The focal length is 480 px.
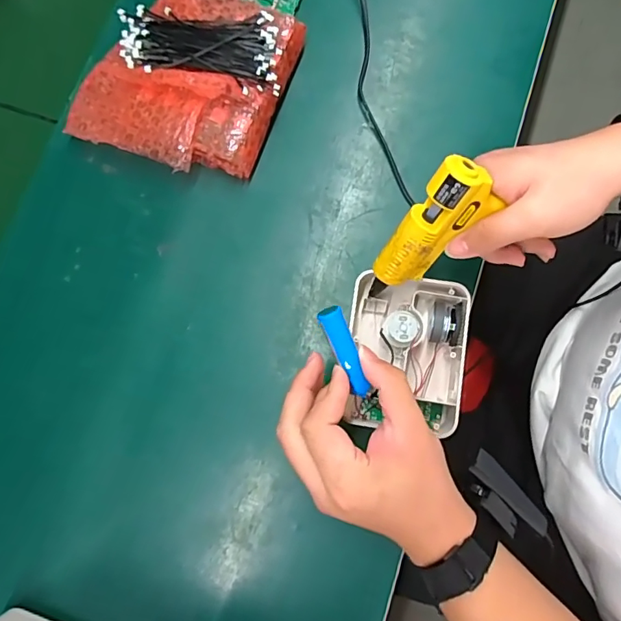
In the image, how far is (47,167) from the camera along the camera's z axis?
48.6cm

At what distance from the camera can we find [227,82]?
41.7cm

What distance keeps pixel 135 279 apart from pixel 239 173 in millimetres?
140

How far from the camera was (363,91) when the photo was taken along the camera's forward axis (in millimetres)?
467

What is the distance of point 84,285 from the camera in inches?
18.59

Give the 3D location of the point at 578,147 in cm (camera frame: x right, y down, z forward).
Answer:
(18.8, -11.5, 31.5)

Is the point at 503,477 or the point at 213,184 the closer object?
the point at 503,477

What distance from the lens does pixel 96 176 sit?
48.3cm

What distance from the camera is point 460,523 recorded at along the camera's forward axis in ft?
1.122

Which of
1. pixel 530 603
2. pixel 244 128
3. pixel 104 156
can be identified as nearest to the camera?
pixel 530 603

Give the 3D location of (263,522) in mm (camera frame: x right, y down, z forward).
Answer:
(-38, 178, 434)

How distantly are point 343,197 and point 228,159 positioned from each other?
0.114 metres

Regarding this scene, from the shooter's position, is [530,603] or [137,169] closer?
[530,603]

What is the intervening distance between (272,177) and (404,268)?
6.90 inches

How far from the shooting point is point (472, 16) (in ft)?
1.538

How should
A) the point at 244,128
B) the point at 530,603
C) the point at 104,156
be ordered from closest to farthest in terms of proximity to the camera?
the point at 530,603 < the point at 244,128 < the point at 104,156

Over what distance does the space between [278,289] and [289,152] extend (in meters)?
0.137

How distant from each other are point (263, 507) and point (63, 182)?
14.14 inches

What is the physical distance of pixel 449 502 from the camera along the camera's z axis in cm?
34.8

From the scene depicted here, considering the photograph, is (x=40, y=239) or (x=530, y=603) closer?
(x=530, y=603)

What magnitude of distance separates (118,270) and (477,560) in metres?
0.384

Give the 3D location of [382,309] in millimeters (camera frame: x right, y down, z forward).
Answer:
(67, -3, 437)

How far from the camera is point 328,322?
13.65 inches
